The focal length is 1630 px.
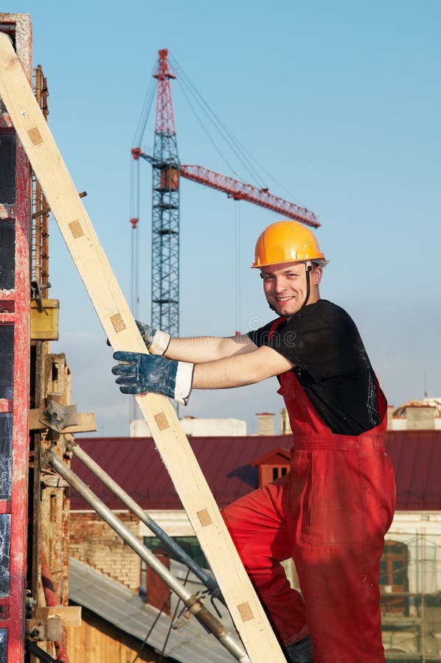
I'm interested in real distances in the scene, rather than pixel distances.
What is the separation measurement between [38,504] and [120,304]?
175 inches

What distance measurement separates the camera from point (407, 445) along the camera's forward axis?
54.2 metres

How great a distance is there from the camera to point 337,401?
31.0 feet

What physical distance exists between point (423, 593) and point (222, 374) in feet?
130

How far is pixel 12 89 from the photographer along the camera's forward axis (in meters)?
9.27

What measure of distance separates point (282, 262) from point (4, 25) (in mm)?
2608

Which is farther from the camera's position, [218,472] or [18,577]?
[218,472]

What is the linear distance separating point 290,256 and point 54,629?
3.90 m

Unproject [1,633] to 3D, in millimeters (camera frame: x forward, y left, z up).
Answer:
(10513, 1406, -1942)

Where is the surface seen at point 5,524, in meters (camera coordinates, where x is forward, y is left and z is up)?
(10.58, 1.39, -1.25)

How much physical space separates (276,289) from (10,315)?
1980mm

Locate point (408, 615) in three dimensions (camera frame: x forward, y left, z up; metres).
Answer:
(47.22, -5.42, -8.21)

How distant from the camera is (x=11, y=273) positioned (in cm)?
1076

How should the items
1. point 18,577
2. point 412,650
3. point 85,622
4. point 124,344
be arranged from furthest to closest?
point 412,650
point 85,622
point 18,577
point 124,344

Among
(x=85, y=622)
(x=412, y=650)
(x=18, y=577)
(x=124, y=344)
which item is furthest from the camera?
(x=412, y=650)

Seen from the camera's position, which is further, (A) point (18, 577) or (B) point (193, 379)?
(A) point (18, 577)

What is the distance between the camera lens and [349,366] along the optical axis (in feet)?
31.1

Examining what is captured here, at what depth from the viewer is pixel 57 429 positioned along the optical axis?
478 inches

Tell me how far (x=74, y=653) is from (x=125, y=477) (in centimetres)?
2302

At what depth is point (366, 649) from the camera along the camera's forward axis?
9324 mm

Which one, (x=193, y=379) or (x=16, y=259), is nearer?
(x=193, y=379)

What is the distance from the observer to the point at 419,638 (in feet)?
153

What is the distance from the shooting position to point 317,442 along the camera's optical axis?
31.0 ft
